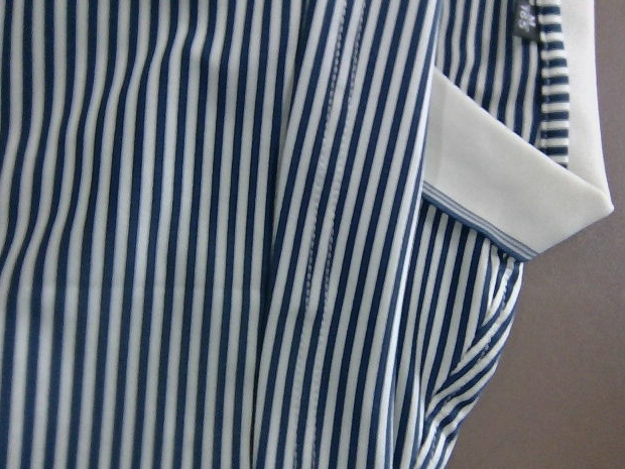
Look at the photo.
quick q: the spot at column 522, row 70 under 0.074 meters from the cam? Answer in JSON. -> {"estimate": false}
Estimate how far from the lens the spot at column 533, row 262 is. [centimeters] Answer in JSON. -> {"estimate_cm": 18.6}
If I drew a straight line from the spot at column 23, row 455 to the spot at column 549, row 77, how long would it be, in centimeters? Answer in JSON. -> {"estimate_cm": 22.0}
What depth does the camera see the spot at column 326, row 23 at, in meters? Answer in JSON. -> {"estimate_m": 0.154}
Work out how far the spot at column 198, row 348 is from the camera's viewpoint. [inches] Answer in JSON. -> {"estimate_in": 6.0}
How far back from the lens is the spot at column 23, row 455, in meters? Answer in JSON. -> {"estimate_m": 0.142}
